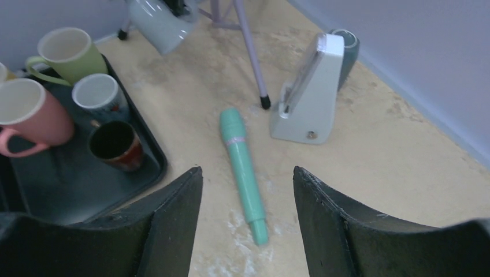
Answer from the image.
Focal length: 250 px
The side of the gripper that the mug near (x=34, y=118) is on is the left.
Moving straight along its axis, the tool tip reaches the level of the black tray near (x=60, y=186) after 15 cm.
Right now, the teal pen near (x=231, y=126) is 29 cm from the gripper tips.
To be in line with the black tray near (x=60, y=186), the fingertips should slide 32 cm to the left.
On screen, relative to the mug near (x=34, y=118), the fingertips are lower.
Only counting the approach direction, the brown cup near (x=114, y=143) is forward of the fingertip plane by 20 cm.
